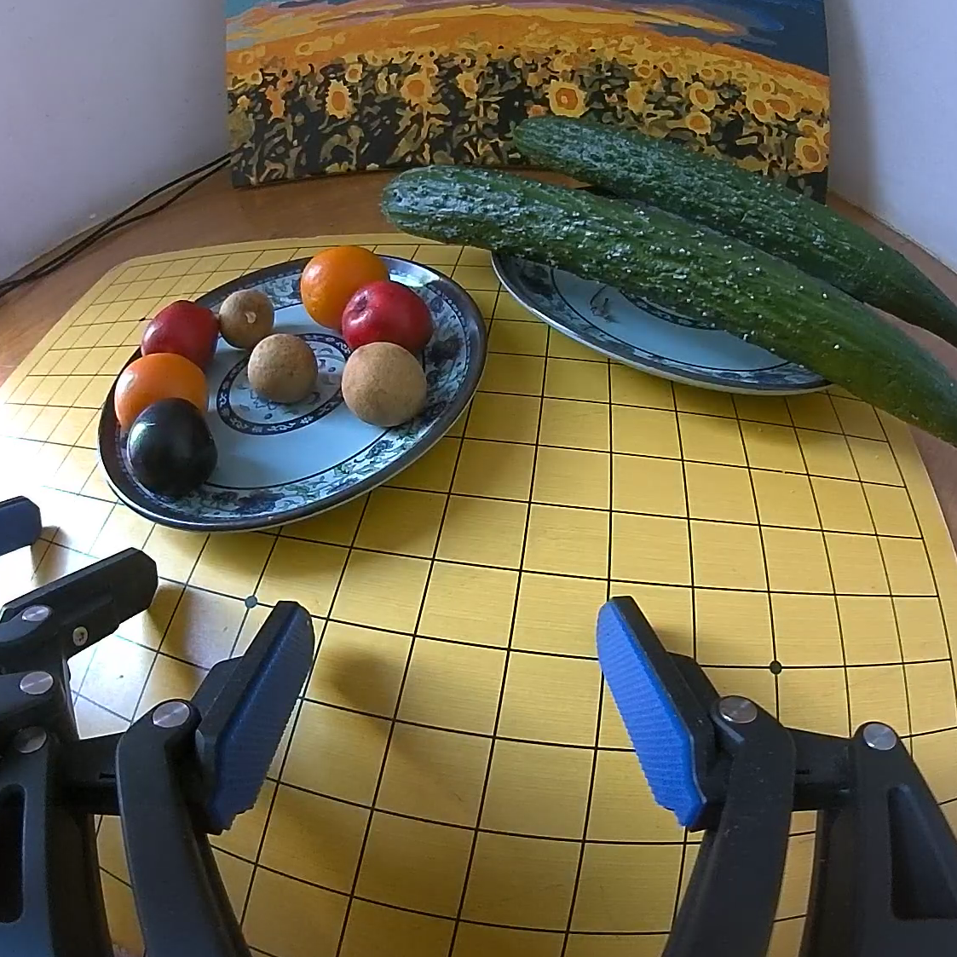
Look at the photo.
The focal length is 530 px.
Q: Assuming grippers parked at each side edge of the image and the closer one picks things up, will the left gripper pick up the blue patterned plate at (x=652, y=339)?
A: no
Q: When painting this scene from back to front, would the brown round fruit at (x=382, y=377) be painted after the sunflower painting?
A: yes
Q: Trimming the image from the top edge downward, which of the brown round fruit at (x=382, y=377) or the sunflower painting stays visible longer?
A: the brown round fruit
